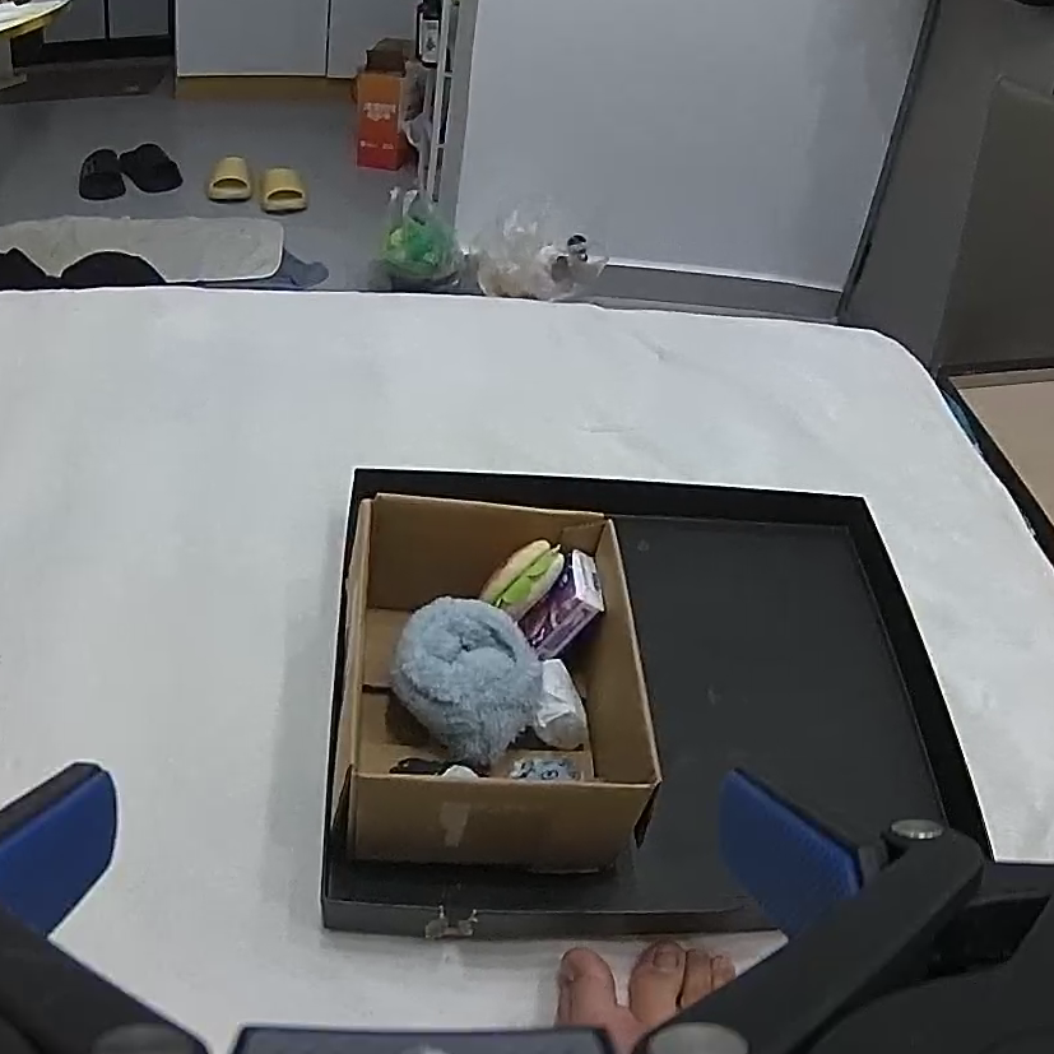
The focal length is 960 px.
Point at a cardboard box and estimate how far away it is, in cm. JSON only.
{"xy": [419, 551], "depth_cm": 58.6}
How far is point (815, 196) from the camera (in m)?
1.78
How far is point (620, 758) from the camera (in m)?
0.49
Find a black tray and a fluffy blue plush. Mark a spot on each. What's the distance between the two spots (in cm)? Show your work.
Black tray: pixel (788, 665), depth ≈ 61.9 cm
Fluffy blue plush: pixel (469, 677), depth ≈ 51.1 cm
Difference across the image ≈ 22.7 cm
Depth difference = 61.9 − 51.1 = 10.8 cm
Distance = √(difference across the image² + depth difference²) = √(22.7² + 10.8²) = 25.1 cm
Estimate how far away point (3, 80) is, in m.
2.83
